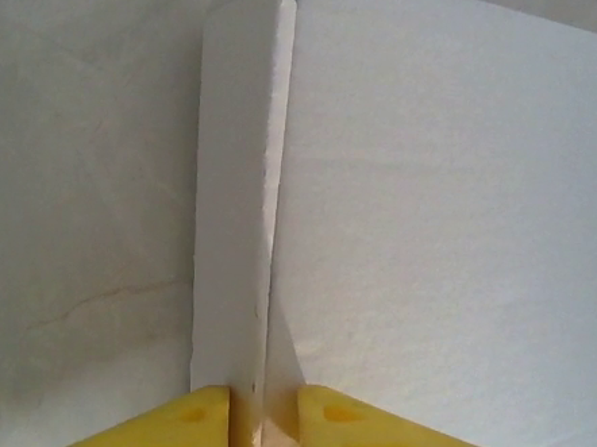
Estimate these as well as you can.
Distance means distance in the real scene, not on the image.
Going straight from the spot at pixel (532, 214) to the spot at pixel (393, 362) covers 0.054 metres.
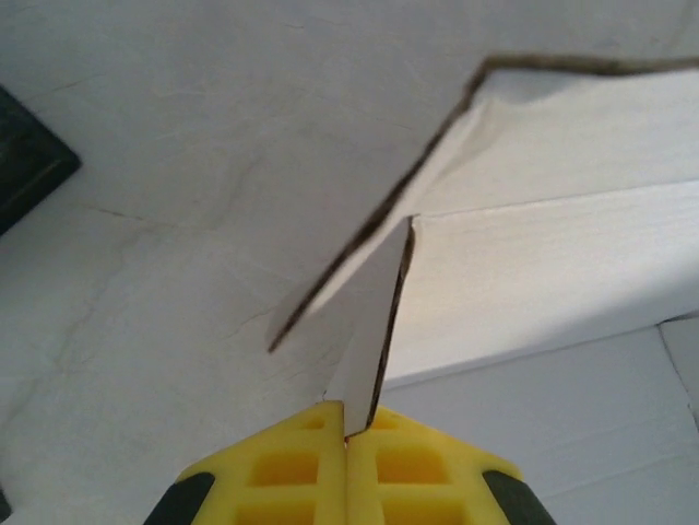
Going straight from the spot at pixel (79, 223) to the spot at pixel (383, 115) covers 0.147 metres.
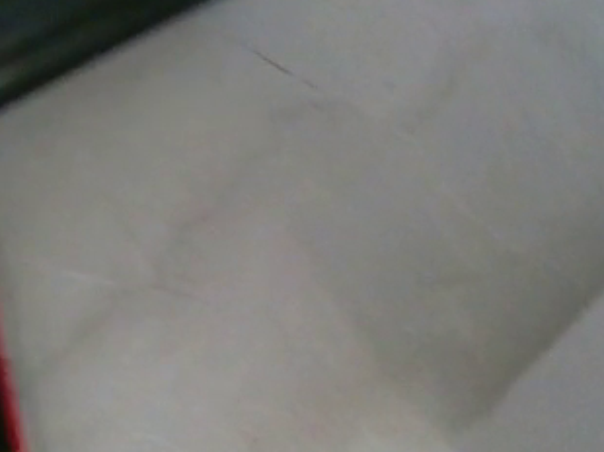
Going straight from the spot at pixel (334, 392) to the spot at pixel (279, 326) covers 0.022 metres.
